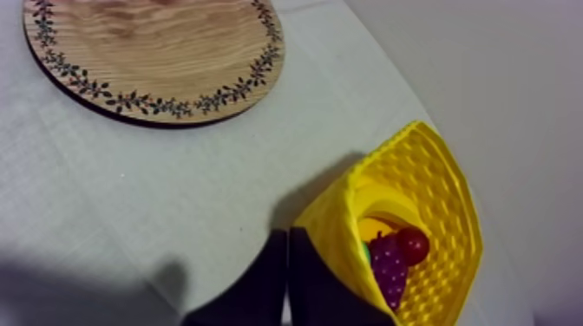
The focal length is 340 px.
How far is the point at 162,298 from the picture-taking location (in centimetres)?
21.6

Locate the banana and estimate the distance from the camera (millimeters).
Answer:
[379,227], 386 millimeters

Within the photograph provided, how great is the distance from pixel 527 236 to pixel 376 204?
1.504 ft

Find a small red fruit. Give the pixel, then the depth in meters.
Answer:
[413, 244], 0.364 meters

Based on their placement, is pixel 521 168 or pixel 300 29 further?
pixel 521 168

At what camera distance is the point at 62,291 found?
0.173 meters

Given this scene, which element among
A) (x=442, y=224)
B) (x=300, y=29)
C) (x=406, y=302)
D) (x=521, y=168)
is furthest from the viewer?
(x=521, y=168)

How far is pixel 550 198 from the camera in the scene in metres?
0.536

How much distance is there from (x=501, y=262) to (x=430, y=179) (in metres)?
0.379

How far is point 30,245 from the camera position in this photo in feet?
0.557

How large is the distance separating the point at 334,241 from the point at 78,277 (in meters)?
0.180

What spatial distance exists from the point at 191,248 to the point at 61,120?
0.478 feet

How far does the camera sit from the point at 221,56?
330 mm

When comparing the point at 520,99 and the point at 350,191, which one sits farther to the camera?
the point at 520,99

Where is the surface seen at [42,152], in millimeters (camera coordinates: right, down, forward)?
(-190, -9, 195)

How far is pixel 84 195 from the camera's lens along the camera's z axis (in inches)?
8.18

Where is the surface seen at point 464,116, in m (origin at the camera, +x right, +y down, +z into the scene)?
(0.300, -0.087, 0.562)

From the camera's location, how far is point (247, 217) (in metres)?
0.286

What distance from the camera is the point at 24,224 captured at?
17.2 centimetres
